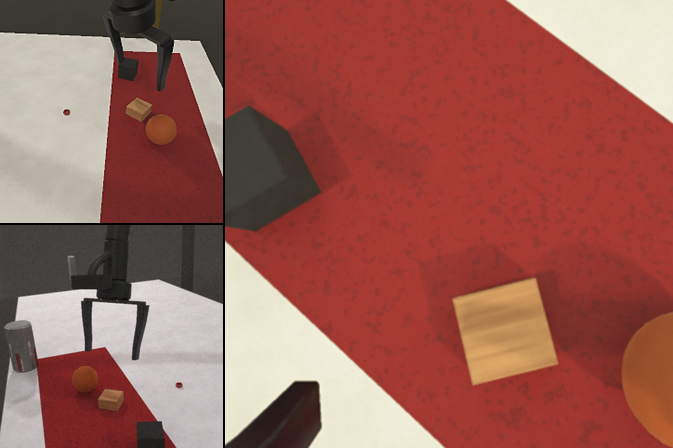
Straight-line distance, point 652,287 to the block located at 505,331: 0.079 m.
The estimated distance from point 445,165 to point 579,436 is 0.151 m.
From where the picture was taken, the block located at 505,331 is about 0.209 m away.
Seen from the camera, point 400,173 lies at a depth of 0.248 m.
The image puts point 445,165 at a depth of 0.245 m.
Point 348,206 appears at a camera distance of 0.250 m.
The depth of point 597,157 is 0.235 m.
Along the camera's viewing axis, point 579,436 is 0.221 m out.
